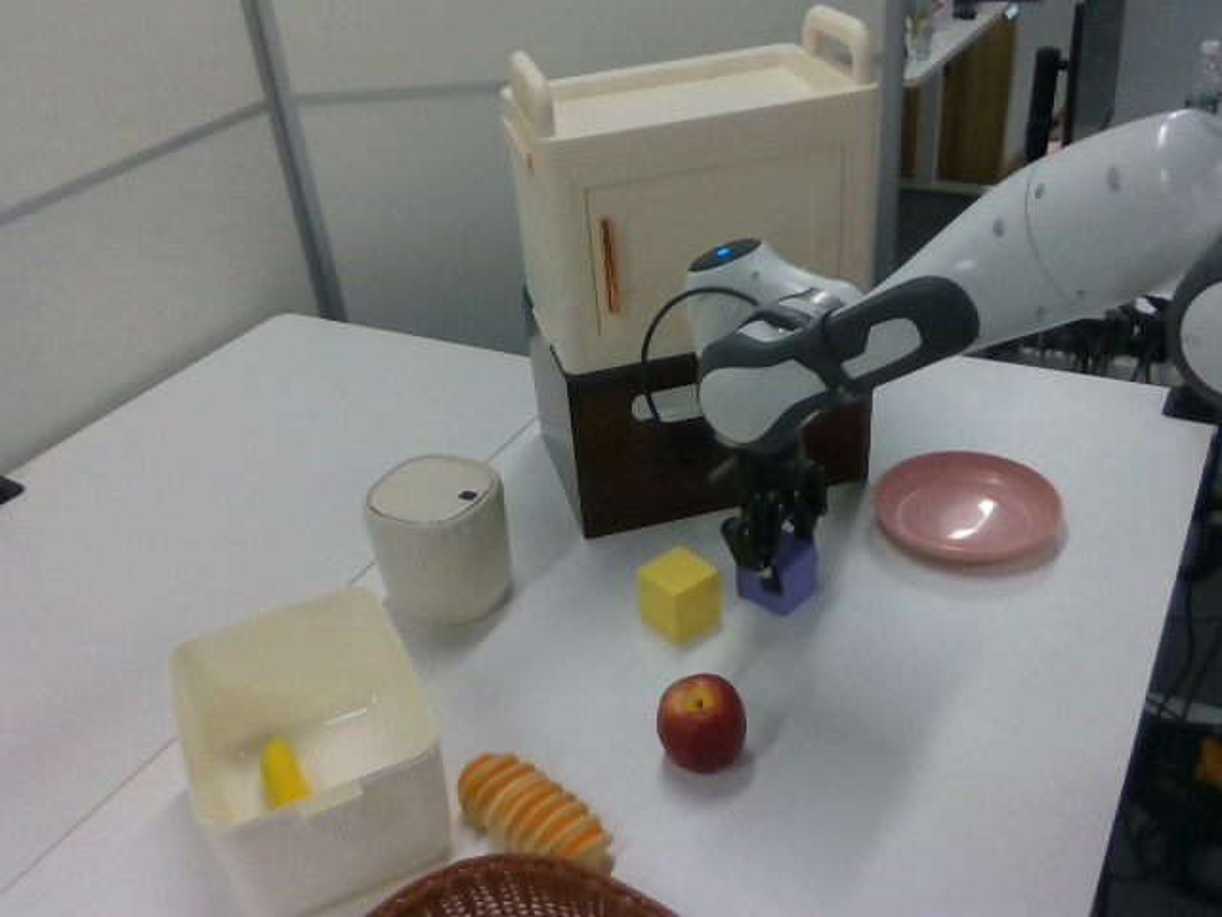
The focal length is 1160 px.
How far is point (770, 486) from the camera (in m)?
1.091
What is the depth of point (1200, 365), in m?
0.639
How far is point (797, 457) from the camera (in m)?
1.091
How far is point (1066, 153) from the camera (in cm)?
74.0
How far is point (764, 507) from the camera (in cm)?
111.4
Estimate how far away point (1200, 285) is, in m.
0.630
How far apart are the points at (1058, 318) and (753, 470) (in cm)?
36.9
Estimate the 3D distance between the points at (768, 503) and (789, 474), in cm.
4.2
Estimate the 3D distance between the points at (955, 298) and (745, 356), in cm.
17.7
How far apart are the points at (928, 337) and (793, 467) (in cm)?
31.4
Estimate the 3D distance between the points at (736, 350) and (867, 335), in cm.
12.0
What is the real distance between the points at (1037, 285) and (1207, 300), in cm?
14.0
